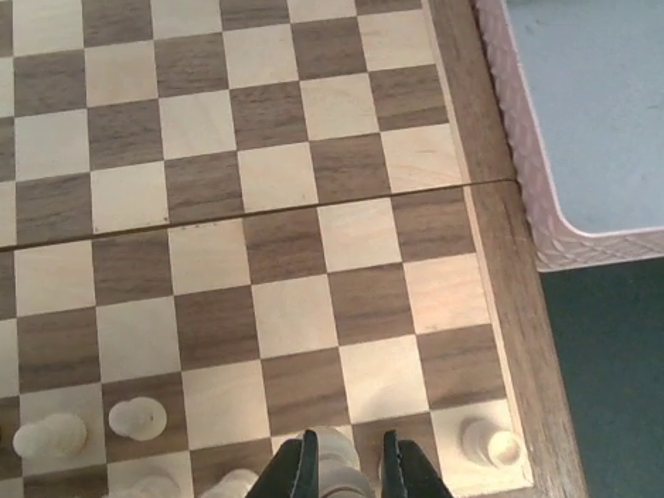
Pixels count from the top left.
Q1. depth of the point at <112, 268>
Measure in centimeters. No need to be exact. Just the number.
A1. 22

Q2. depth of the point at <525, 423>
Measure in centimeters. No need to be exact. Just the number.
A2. 20

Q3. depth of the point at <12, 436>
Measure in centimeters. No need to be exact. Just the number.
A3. 20

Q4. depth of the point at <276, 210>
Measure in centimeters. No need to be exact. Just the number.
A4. 23

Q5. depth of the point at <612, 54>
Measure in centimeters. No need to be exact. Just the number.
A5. 27

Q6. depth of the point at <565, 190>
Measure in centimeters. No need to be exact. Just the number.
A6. 25

